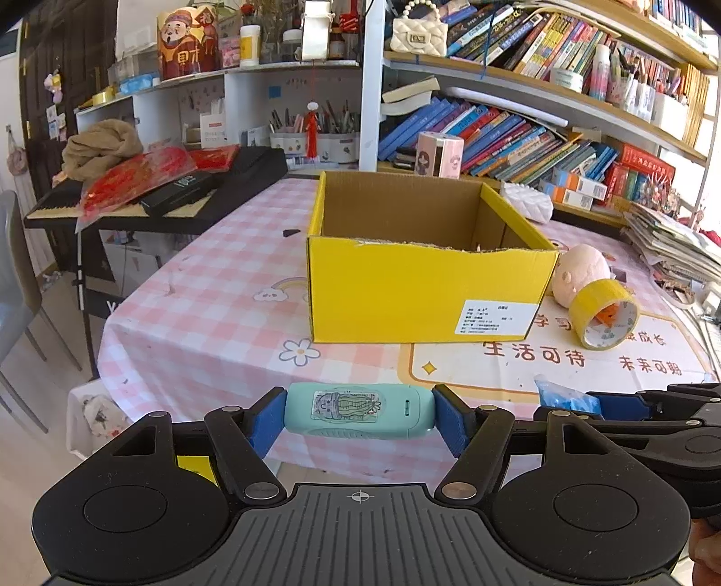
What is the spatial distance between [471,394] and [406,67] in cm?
78.0

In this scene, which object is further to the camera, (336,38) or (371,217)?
(336,38)

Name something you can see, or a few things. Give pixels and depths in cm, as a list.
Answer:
- worktop [216, 315]: 35.7 cm

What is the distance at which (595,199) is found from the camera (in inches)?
27.60

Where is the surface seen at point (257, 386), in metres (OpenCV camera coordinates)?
(-0.105, 0.075, 0.318)

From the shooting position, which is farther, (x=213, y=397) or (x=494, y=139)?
(x=494, y=139)

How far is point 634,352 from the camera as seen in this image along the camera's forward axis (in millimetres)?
339

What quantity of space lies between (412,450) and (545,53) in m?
0.864

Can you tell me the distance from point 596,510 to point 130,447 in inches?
4.41

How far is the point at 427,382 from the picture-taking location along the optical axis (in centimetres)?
30.1

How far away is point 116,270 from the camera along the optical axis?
1184 mm

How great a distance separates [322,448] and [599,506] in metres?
0.329

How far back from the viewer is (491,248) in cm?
42.4

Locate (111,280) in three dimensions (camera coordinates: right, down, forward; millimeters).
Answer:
(-1155, -143, 1237)

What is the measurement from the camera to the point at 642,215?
55.7 centimetres

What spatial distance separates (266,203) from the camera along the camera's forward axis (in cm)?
62.9

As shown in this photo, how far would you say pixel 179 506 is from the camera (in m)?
0.050

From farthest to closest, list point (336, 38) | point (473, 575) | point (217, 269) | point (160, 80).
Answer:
point (160, 80) → point (336, 38) → point (217, 269) → point (473, 575)
